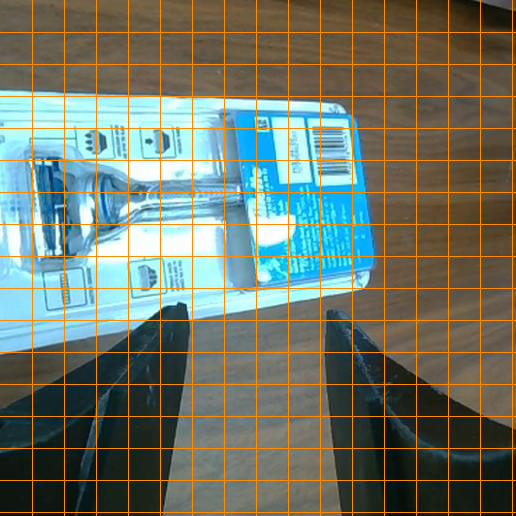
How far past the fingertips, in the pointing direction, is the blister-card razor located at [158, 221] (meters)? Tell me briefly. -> 0.087 meters in the pointing direction.
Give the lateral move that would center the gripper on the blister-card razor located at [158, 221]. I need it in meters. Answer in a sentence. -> My estimate is 0.048 meters left.
